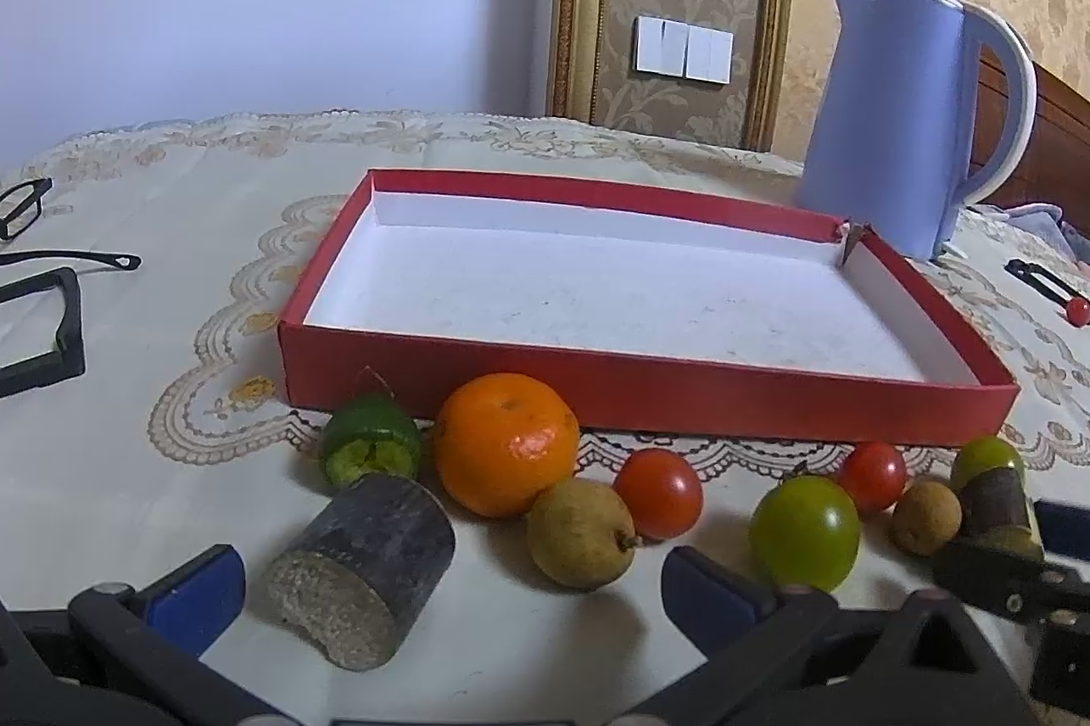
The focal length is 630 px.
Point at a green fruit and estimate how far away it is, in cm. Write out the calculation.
Location: (370, 437)
Edges: (320, 445), (419, 432)
Apparent span = √((419 - 320)² + (445 - 432)²) = 100 px
Physical span ≈ 2.9 cm
Depth = focal length × physical span / apparent span = 630 × 2.9 / 100 = 18.3 cm
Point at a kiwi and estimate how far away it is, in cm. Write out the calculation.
Location: (582, 536)
Edges: (555, 485), (605, 584)
Apparent span = √((605 - 555)² + (584 - 485)²) = 111 px
Physical span ≈ 2.9 cm
Depth = focal length × physical span / apparent span = 630 × 2.9 / 111 = 16.5 cm
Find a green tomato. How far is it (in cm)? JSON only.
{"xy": [803, 528], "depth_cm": 14.8}
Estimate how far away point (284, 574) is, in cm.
13.3
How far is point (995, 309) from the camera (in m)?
0.346
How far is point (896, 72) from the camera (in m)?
0.349
